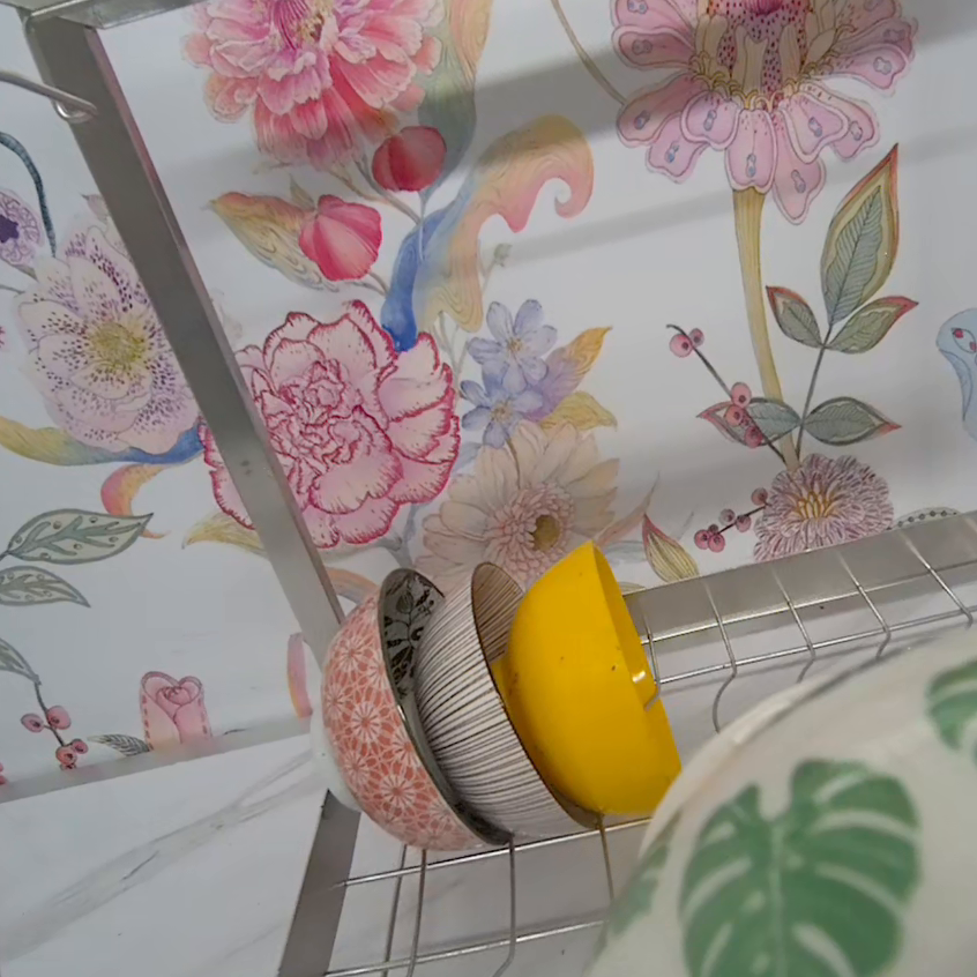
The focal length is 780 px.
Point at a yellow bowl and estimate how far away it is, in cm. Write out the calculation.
Location: (580, 688)
Edges: (536, 582), (629, 816)
Size in the image = √((629 − 536)² + (816 − 582)²) = 252 px
True size ≈ 8.9 cm
Distance = focal length × true size ÷ size in the image = 780 × 8.9 ÷ 252 = 27.5 cm
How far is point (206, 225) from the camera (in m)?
0.401
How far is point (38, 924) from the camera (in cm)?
39.9
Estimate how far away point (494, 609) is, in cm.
31.2
